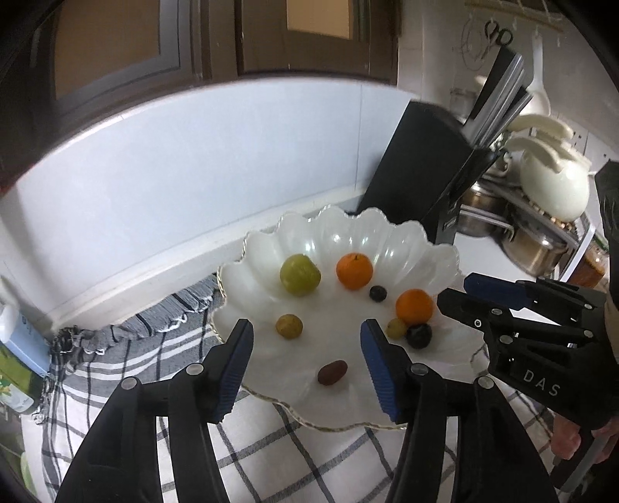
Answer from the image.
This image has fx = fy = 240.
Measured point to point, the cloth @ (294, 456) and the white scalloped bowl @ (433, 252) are 28.3 cm apart.
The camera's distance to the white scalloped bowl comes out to 27.9 cm.
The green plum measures 4.4 cm across.
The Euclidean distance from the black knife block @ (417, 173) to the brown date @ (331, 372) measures 26.2 cm.
